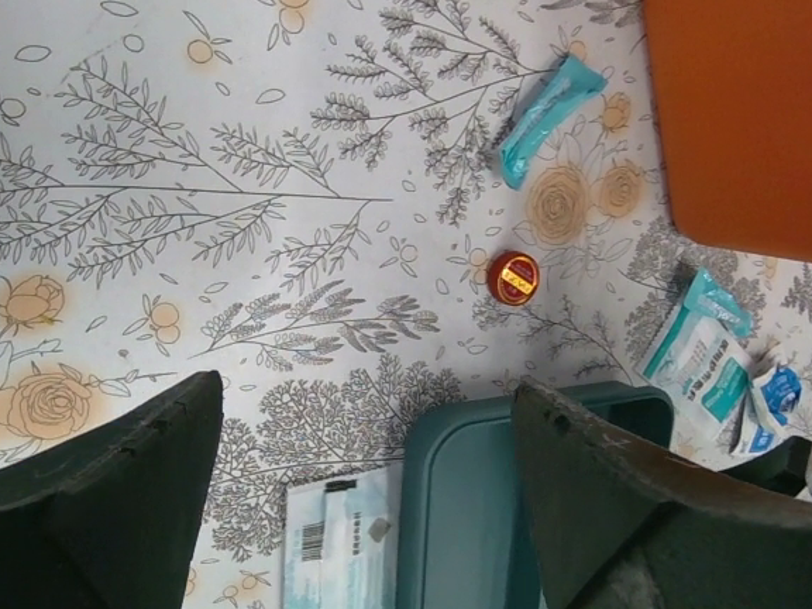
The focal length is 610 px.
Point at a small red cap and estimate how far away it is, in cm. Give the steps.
Location: (512, 275)
Edge pixels: (513, 251), (513, 305)
Span in pixels = 305 − 251 = 54 px
Physical span ≈ 2.6 cm
Distance = focal length × physical span / span in pixels = 610 × 2.6 / 54 = 29.4 cm
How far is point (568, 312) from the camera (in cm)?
31.7
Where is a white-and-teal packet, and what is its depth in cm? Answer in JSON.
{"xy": [340, 556], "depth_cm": 29.0}
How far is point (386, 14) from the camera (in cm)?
24.3
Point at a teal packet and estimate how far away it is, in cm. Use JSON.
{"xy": [550, 114], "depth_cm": 27.4}
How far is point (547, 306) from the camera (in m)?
0.310
